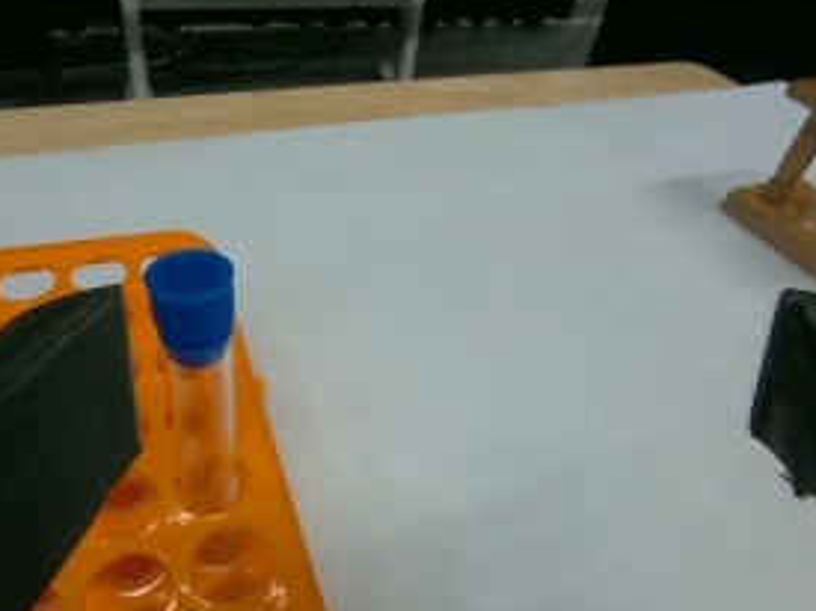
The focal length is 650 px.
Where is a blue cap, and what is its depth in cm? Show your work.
Location: (188, 277)
Edge pixels: (189, 250), (189, 366)
Size in the image = 366 − 250 = 116 px
Actual size ≈ 2.3 cm
Distance from the camera = focal length × actual size ÷ size in the image = 650 × 2.3 ÷ 116 = 12.9 cm
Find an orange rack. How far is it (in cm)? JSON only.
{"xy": [176, 576], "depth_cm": 14.5}
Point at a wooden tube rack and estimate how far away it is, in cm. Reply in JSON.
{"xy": [764, 206], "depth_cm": 38.5}
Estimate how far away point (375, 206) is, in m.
0.36
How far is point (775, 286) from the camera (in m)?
0.35
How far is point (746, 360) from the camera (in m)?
0.30
